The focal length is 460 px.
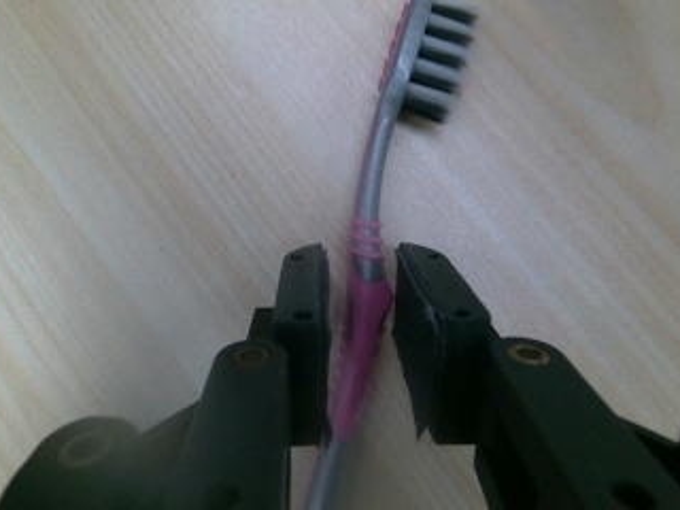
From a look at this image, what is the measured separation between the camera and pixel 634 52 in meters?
0.12

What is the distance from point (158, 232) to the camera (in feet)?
0.38

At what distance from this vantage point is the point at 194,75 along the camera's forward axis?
116 millimetres

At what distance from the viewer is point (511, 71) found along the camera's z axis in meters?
0.12

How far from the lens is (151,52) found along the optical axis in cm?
11.6

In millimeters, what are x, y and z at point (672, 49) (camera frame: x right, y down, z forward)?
(82, -50, 116)

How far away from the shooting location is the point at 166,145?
116 mm

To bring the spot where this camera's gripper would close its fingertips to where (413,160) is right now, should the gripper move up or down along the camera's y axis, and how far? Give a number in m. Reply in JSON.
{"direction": "up", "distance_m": 0.030}

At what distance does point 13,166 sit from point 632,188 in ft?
0.51

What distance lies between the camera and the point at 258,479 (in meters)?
0.05

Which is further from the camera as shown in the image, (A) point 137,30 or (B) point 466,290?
(A) point 137,30

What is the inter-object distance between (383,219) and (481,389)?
0.05 m

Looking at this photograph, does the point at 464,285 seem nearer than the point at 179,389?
Yes

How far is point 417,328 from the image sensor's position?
0.08 m

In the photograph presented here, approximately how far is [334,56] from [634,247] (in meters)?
0.09

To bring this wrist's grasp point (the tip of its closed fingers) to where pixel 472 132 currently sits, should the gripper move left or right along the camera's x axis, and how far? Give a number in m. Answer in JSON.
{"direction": "right", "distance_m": 0.029}

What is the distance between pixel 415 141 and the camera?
0.12 m

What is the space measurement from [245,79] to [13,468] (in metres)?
0.12

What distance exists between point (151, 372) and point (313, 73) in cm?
8.7

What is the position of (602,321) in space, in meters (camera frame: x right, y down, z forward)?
(0.065, 0.017, 0.117)

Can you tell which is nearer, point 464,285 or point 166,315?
point 464,285

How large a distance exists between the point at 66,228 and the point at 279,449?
3.72 inches

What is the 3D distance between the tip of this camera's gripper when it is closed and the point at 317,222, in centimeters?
1.8

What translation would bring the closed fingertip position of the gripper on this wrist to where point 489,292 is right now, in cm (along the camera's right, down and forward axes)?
(3.3, 0.3, 0.4)

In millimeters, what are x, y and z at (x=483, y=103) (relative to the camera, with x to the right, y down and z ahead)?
(36, -38, 116)
